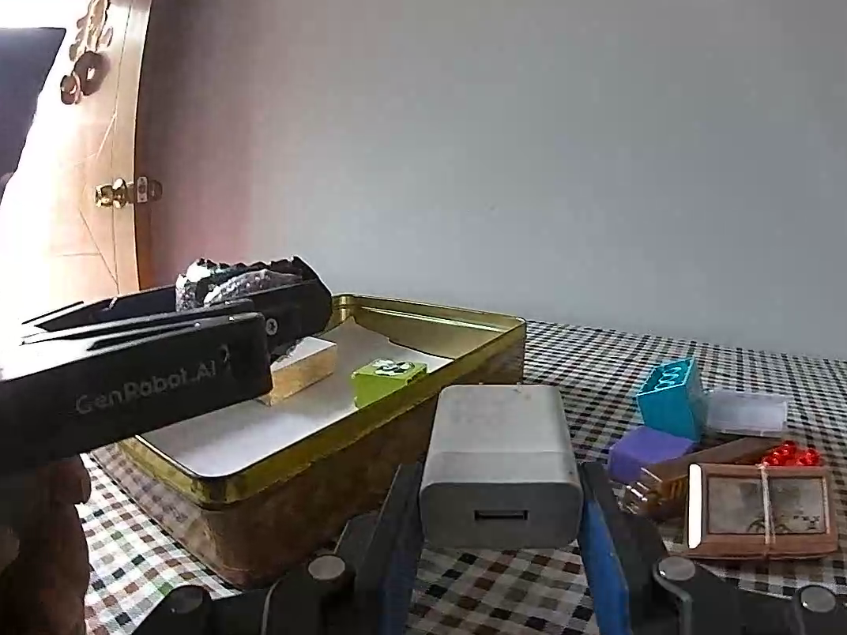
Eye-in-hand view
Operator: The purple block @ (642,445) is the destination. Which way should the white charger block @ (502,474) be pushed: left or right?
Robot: right
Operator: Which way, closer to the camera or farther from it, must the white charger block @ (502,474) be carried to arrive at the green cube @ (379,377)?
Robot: farther
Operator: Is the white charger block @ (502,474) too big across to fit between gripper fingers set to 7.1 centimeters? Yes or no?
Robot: no
